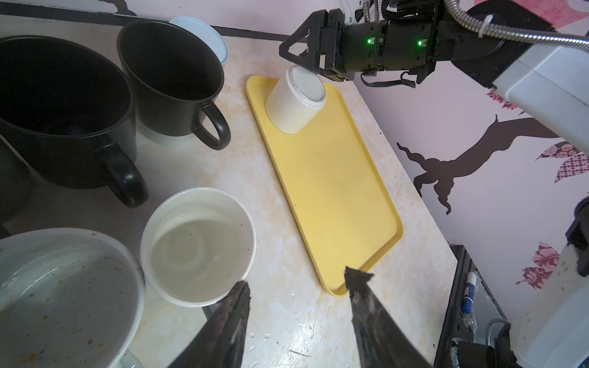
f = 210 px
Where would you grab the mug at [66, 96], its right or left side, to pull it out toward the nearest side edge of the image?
Left.
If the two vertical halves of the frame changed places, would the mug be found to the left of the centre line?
No.
